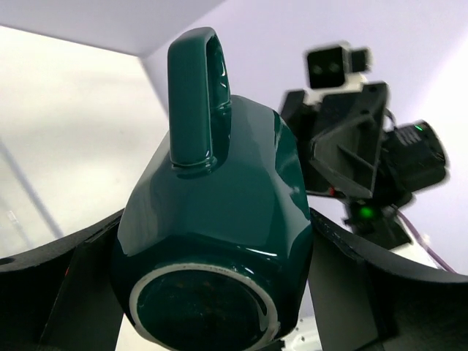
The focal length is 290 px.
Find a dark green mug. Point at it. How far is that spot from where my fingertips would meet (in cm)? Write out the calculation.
Where the fingertips would meet: at (221, 211), depth ≈ 14.9 cm
Dark green mug: at (213, 248), depth ≈ 7.7 cm
Ahead = object depth − fingertip depth = 7.7 − 14.9 = -7.2 cm
Right of the fingertips ≈ 0.1 cm
Down from the fingertips ≈ 0.1 cm
Straight-line distance = √(ahead² + right² + down²) = √((-7.2)² + 0.1² + 0.1²) = 7.2 cm
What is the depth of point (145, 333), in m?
0.10
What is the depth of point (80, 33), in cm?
57.6
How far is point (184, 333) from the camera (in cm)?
9.2
